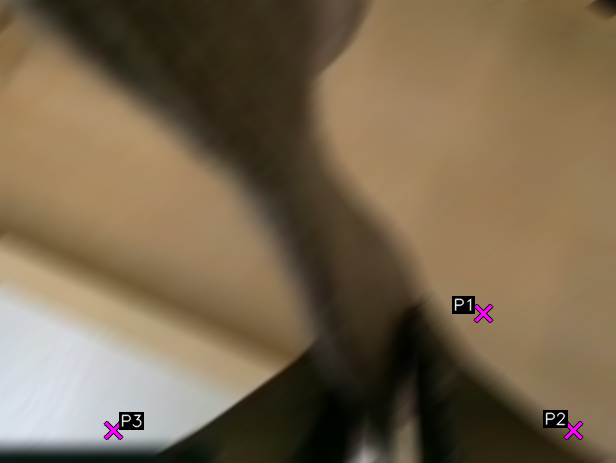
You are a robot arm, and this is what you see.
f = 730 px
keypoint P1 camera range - 31.2 centimeters.
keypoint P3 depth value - 32.5 centimeters.
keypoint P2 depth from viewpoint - 29.4 centimeters.
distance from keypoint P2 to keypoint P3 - 19.6 centimeters.
